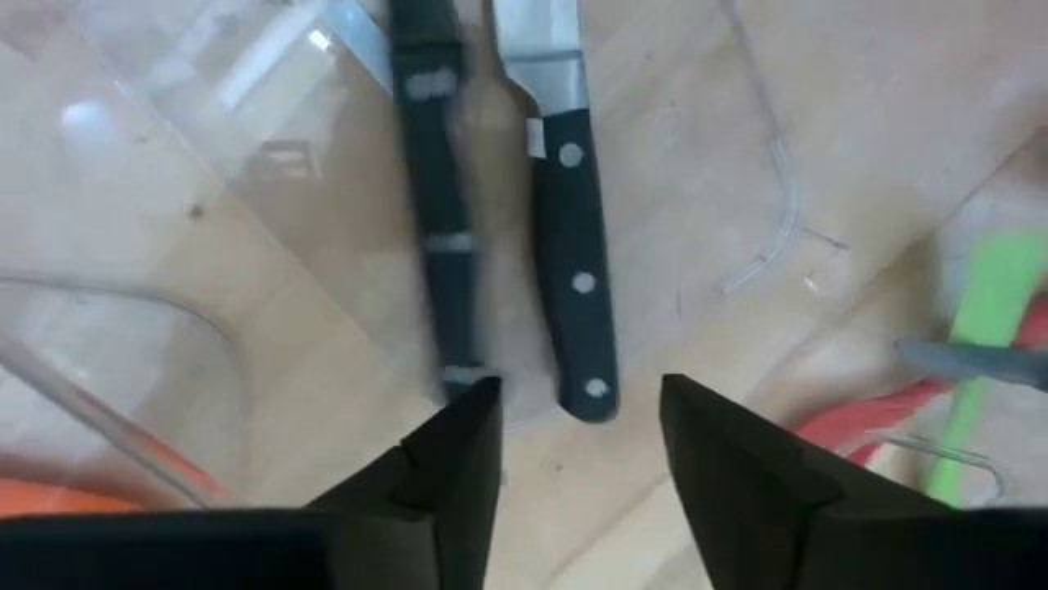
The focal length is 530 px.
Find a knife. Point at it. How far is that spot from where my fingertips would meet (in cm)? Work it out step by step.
Where the fingertips would meet: at (577, 393), depth ≈ 11.0 cm
Knife: at (577, 226), depth ≈ 14.3 cm
Forward = object depth - fingertip depth = 14.3 - 11.0 = 3.3 cm
Right of the fingertips ≈ 0.3 cm
Down from the fingertips ≈ -3.9 cm
Straight-line distance = √(forward² + right² + down²) = √(3.3² + 0.3² + (-3.9)²) = 5.1 cm
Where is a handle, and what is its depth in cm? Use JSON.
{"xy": [565, 186], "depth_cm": 13.9}
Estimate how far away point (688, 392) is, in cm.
9.4
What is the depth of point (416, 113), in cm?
12.7
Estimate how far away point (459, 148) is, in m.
0.14
